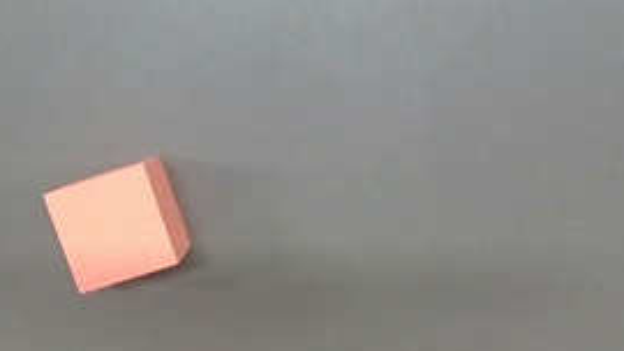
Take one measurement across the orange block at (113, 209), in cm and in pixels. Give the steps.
True span ≈ 5.9 cm
Opposite edges: (102, 174), (135, 275)
Span in the image = sqrt((135 - 102)^2 + (275 - 174)^2) = 106 px
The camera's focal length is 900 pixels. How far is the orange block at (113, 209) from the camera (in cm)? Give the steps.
Distance = focal length * true span / span in the image = 900 * 5.9 / 106 = 50.1 cm
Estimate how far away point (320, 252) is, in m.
0.565
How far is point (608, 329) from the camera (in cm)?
57.9
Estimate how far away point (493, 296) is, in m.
0.573
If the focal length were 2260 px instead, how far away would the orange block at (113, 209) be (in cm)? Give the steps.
Distance = focal length * true span / span in the image = 2260 * 5.9 / 106 = 125.8 cm
